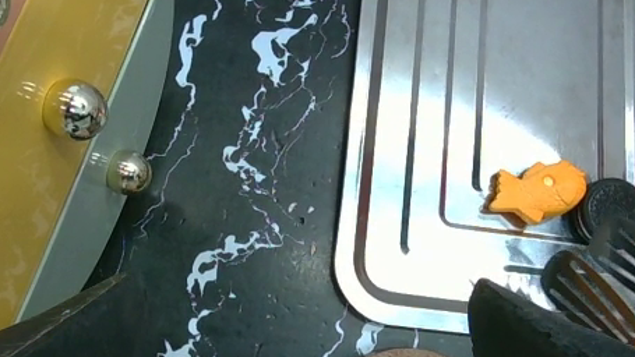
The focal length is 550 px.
If you guide a person sharing the camera's view toward the steel tray at <542, 20> by clock directions, with 12 straight ahead, is it closer to 3 o'clock or 9 o'clock?
Answer: 3 o'clock
Which way should the camera pan to push the orange fish sweet further from the centre of the view, right or left?
Answer: left
To keep a napkin apart from the orange fish sweet, which side of the photo, right or left, should it be placed on?
Answer: left
Would taping a card over the left half of the image leave the steel tray at <542, 20> mostly uncovered?
Answer: yes
